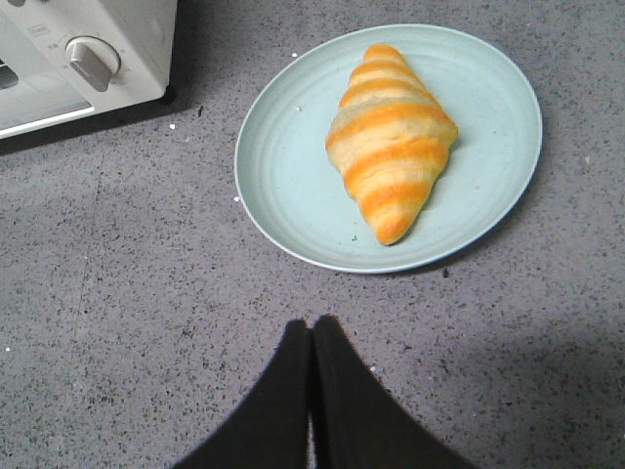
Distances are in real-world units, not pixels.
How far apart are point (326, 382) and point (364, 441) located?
1.8 cm

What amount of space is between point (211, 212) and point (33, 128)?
0.183m

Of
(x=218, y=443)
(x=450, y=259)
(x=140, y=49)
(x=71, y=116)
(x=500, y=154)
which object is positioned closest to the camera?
(x=218, y=443)

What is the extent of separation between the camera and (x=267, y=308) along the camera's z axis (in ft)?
1.013

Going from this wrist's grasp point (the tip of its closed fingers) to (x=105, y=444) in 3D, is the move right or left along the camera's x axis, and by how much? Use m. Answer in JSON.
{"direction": "left", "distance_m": 0.128}

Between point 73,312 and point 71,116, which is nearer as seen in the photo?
point 73,312

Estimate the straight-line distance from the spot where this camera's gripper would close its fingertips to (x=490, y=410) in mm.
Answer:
171

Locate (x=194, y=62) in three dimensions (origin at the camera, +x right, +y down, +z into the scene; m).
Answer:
(-0.114, -0.153, 0.453)

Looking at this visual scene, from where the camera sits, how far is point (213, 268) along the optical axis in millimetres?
334

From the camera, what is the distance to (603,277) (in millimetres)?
265

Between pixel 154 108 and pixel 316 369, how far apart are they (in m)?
0.396

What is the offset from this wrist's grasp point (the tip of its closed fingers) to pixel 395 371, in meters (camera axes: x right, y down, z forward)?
(0.044, 0.051, 0.152)

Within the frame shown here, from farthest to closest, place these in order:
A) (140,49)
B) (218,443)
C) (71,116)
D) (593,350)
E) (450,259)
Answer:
(71,116)
(140,49)
(450,259)
(593,350)
(218,443)

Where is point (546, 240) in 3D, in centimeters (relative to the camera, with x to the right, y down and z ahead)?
(13.5, 1.0, 28.3)

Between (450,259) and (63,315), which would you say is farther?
(63,315)

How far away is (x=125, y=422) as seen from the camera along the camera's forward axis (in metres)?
0.296

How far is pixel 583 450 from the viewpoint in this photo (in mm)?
229

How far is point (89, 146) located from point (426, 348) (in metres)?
0.340

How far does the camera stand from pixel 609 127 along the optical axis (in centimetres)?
30.8

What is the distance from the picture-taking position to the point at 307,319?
0.298 m

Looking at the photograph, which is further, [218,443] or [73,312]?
[73,312]

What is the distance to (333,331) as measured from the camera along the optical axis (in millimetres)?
104

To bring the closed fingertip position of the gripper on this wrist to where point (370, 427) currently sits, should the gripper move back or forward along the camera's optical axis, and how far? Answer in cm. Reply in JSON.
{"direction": "back", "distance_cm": 4.7}

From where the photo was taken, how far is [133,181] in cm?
39.6

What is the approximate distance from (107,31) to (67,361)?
0.231 m

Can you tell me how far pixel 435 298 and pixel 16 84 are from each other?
36.1 centimetres

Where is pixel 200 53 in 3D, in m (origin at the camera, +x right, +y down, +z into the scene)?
(-0.110, -0.162, 0.456)
